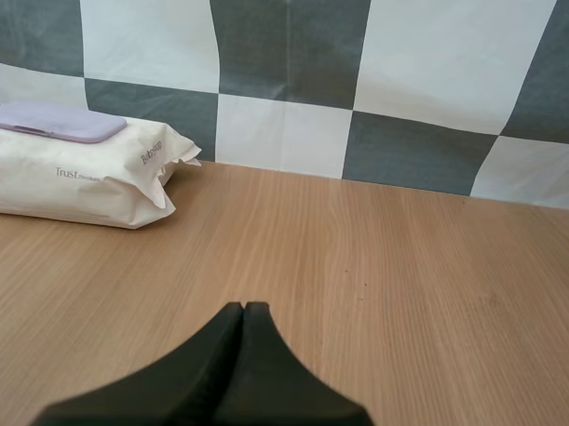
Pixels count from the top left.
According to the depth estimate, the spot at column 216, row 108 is 42.5 cm from the camera.
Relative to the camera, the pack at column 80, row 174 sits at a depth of 29.1 cm.
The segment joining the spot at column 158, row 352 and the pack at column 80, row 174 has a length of 15.8 cm.
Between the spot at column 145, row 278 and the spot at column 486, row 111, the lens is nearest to the spot at column 145, row 278.
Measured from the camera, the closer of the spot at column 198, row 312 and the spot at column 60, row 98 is the spot at column 198, row 312.
